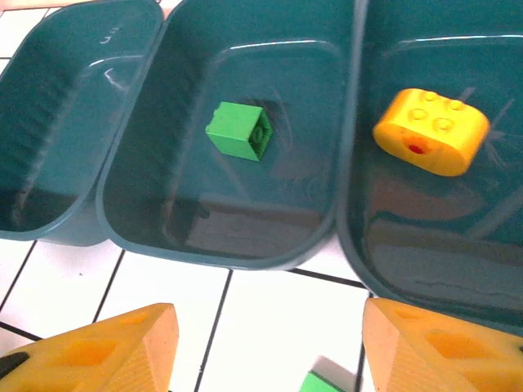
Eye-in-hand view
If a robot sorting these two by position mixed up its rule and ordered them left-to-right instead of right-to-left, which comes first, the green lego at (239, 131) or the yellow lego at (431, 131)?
the green lego
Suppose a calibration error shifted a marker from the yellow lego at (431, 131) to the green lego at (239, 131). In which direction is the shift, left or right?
left
